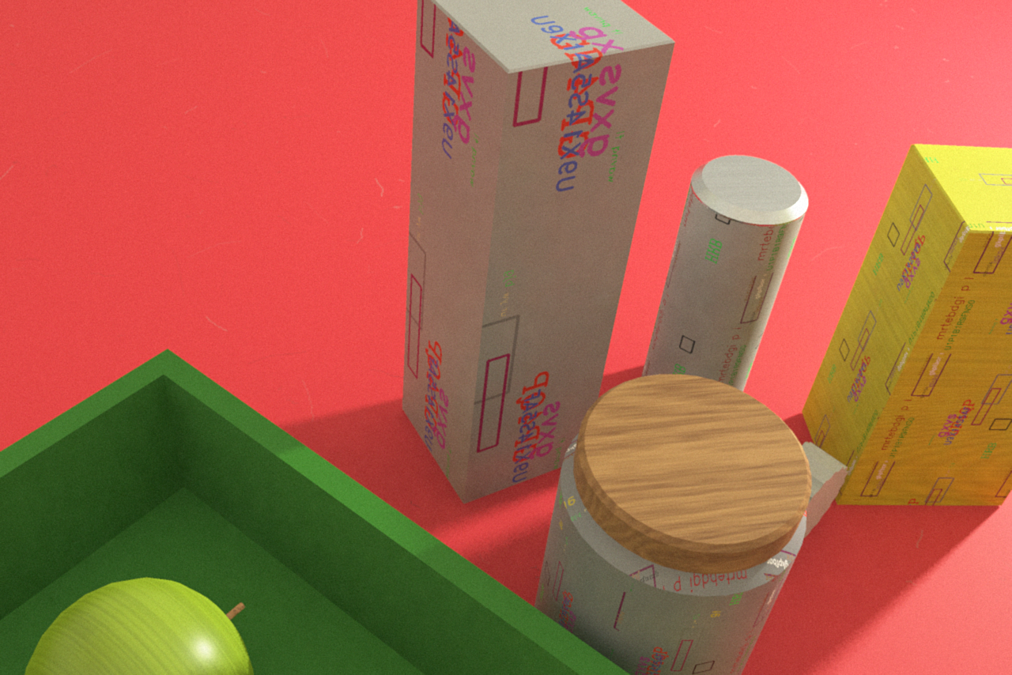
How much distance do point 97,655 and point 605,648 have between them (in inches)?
6.58

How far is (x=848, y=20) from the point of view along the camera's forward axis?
3.057ft

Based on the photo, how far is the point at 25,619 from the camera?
1.368 feet

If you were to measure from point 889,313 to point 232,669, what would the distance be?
1.009 feet

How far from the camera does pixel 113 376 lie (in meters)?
0.524

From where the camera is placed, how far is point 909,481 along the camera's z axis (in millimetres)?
496

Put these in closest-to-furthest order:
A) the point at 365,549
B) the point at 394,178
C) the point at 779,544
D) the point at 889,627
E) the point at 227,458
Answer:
the point at 779,544 < the point at 365,549 < the point at 227,458 < the point at 889,627 < the point at 394,178

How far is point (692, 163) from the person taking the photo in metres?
0.727

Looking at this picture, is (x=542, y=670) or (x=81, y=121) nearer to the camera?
(x=542, y=670)

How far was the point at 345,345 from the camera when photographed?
557 mm

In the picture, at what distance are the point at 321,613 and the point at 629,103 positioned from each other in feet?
0.789

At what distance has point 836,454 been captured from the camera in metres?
0.506

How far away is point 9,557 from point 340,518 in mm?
132

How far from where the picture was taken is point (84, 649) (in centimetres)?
32.9

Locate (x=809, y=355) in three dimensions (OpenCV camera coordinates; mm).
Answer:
(172, 10, 586)

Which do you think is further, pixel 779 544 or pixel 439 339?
pixel 439 339

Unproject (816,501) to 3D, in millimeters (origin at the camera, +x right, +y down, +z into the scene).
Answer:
(138, 73, 461)
